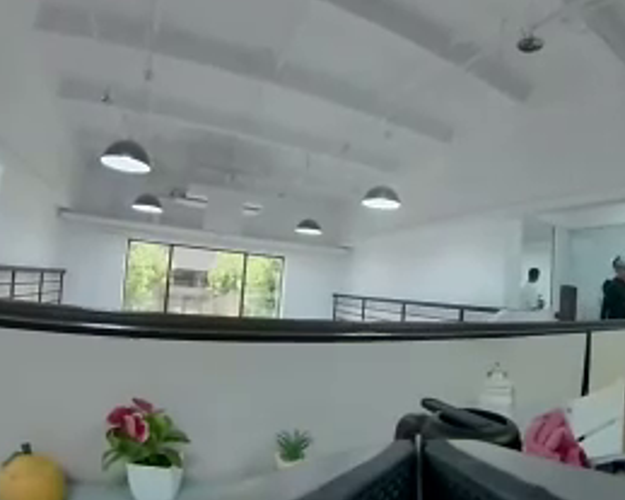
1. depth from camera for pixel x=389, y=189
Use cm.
It's roughly 450.7cm from the lens.
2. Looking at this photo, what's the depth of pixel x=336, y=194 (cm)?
Around 630.7cm.
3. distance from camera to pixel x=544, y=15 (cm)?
Pixel x=544, y=15 sits about 250.3cm away.
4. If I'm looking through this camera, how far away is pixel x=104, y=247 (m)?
5.943m from the camera.
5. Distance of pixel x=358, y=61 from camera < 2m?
no
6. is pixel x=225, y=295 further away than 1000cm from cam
no
